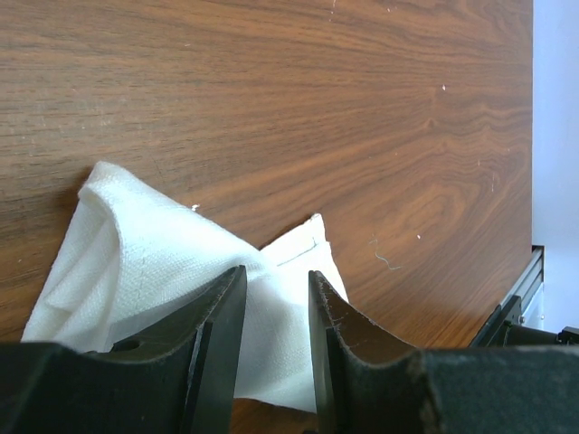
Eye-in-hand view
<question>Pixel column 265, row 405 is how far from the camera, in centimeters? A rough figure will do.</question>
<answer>18 cm, roughly.</answer>
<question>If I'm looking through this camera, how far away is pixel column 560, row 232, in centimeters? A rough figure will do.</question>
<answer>The camera is 65 cm from pixel column 560, row 232.</answer>
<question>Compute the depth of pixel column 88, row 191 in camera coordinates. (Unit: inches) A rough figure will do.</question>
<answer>Roughly 4 in from the viewpoint.</answer>
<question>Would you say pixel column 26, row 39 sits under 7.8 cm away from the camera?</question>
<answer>nope</answer>
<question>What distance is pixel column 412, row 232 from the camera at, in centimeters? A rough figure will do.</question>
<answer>29 cm.</answer>
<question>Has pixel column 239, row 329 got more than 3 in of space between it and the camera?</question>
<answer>yep</answer>
